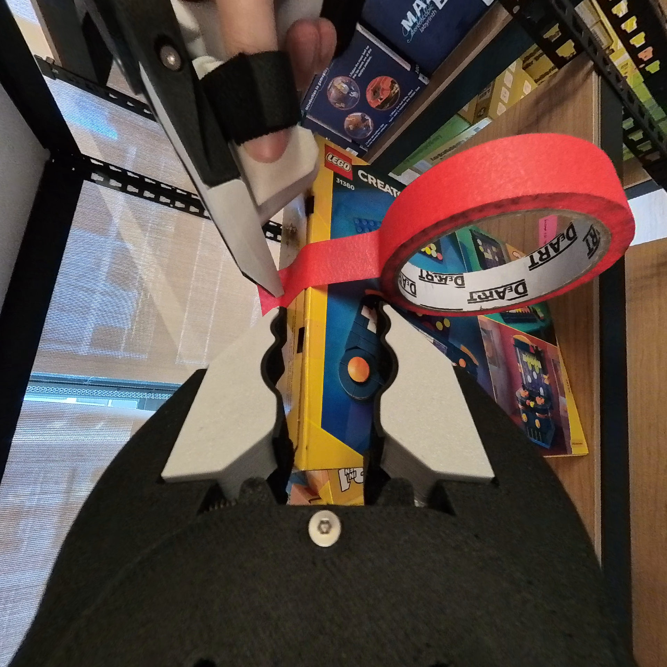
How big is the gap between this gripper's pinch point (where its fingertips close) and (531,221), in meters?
0.286

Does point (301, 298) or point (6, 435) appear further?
point (6, 435)

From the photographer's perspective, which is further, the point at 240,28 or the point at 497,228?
the point at 497,228

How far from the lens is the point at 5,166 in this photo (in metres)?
0.429

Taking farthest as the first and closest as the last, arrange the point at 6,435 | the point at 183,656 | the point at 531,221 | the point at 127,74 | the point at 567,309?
the point at 6,435
the point at 531,221
the point at 567,309
the point at 127,74
the point at 183,656

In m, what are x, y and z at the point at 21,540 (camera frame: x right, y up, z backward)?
(-0.544, -0.361, -0.488)

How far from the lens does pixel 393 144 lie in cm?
60.7

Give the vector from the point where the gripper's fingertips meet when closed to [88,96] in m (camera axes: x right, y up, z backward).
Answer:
(-0.495, 0.465, -0.414)

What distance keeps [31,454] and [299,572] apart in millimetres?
728

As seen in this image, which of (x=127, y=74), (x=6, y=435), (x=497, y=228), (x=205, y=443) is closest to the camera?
(x=205, y=443)

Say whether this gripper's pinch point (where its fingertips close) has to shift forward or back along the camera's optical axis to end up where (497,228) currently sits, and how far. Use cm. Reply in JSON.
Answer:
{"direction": "forward", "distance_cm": 18.5}

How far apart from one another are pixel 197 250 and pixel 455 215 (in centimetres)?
68.6

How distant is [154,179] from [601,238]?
30.10 inches

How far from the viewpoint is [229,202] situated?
11.9 cm

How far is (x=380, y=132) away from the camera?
24.33 inches

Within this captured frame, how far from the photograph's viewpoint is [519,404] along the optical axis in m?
0.201

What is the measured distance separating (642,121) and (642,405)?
527 mm

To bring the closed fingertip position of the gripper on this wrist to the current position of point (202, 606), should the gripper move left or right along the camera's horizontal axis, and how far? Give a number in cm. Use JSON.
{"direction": "left", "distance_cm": 1.9}

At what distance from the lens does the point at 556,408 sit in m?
0.225

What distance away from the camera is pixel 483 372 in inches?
7.45

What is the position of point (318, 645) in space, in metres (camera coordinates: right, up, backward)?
(-0.002, -0.043, -0.038)

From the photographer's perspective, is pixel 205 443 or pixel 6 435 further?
pixel 6 435

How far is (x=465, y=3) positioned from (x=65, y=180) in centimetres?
74.8

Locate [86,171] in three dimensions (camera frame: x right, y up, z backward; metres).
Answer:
(-0.496, 0.325, -0.561)

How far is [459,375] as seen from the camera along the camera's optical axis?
90mm

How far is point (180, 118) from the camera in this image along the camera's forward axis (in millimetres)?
97

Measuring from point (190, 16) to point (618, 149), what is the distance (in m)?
0.403
